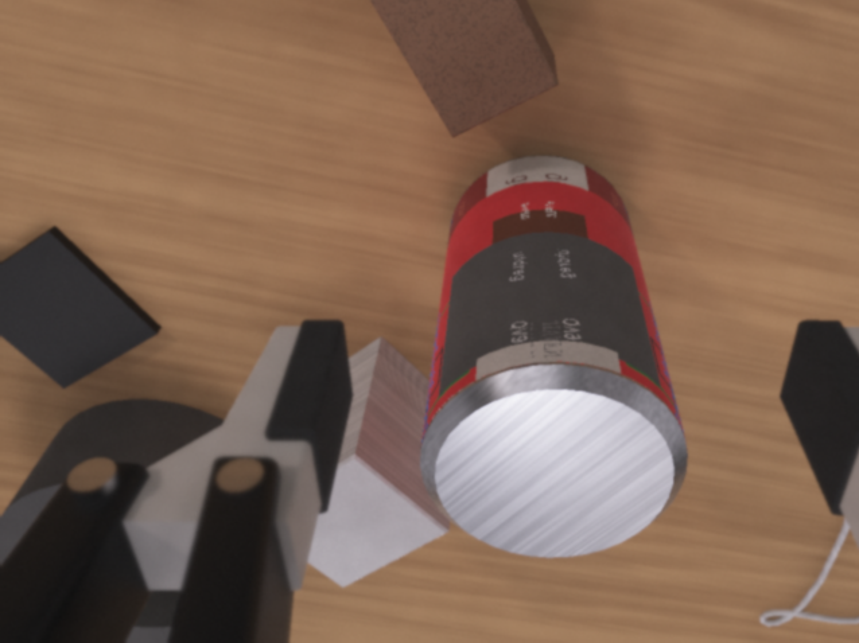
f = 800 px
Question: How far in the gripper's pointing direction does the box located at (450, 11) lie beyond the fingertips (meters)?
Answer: 0.142 meters

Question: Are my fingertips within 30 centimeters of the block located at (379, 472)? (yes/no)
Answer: Yes

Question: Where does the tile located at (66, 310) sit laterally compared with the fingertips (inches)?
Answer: Left by 7.0 inches

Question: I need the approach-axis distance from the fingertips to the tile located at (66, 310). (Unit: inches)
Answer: 6.7 inches

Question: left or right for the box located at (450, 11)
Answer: Left

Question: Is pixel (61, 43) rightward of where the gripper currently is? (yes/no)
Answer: No

